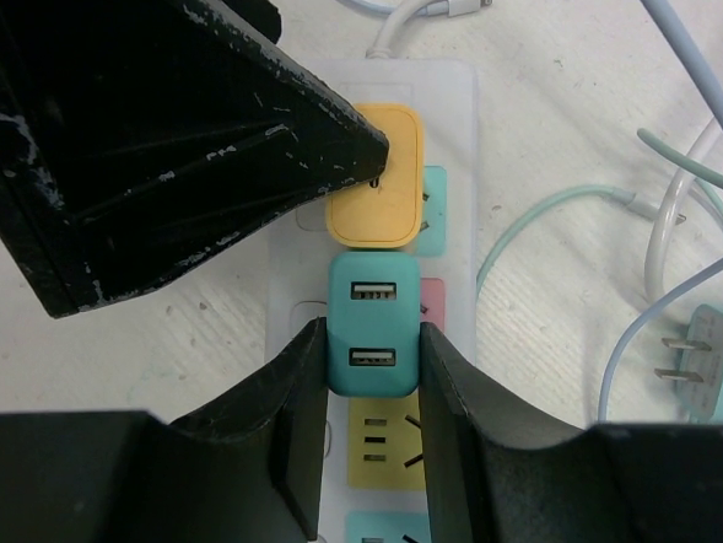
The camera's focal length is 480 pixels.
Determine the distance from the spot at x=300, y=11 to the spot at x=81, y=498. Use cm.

23.1

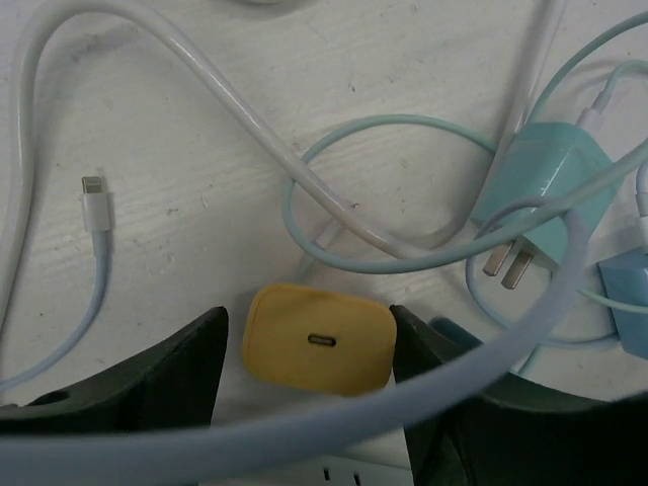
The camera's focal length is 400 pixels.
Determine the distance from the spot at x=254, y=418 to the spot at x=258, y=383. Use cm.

1.6

